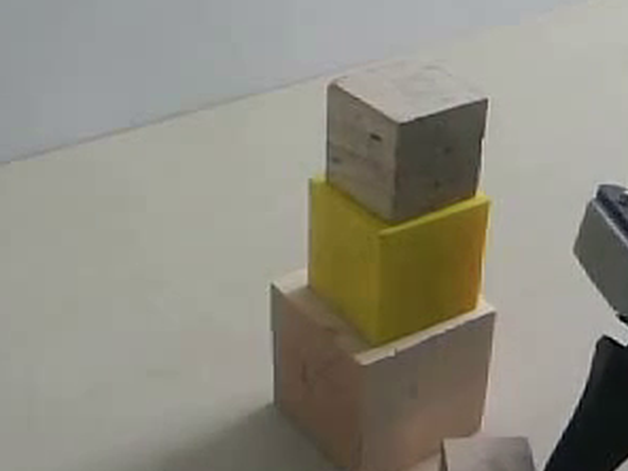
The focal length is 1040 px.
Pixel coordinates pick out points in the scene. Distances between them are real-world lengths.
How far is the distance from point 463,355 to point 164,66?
1.362 feet

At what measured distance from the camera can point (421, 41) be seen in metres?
0.962

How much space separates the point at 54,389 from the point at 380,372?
0.198 meters

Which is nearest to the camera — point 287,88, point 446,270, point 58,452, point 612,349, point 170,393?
point 612,349

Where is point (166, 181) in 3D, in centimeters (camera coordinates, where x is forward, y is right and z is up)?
(75.9, -10.6, 3.9)

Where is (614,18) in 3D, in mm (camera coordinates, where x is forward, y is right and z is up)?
(1029, 294, 213)

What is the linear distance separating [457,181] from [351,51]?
48.6cm

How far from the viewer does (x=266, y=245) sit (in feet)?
2.261

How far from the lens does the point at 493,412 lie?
550 millimetres

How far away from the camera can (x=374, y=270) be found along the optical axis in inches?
17.91

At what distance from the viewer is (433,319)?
0.483 m

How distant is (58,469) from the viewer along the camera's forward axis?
20.29 inches

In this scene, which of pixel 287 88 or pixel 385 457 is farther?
pixel 287 88

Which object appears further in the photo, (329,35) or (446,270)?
(329,35)

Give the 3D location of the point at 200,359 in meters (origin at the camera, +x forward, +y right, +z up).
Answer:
(0.588, -0.064, -0.070)

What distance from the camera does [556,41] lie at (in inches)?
38.66

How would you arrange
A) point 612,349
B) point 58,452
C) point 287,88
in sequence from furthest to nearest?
point 287,88, point 58,452, point 612,349

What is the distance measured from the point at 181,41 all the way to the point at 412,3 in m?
0.231

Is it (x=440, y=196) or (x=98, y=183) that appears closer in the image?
(x=440, y=196)

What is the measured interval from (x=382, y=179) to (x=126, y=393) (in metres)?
0.211

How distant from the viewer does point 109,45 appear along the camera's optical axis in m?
0.781

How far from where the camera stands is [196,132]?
0.823 meters

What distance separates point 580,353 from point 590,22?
524 mm
